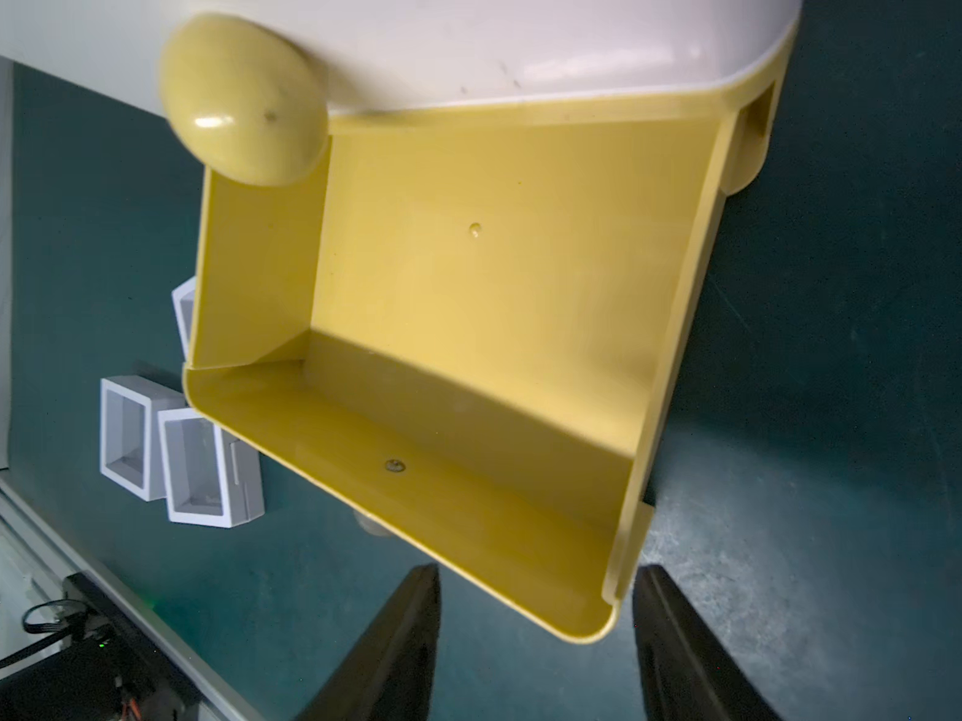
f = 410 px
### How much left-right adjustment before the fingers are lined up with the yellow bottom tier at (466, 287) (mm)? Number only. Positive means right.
-30

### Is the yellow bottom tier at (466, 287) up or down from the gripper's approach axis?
up

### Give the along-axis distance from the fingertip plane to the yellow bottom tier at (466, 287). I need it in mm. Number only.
112

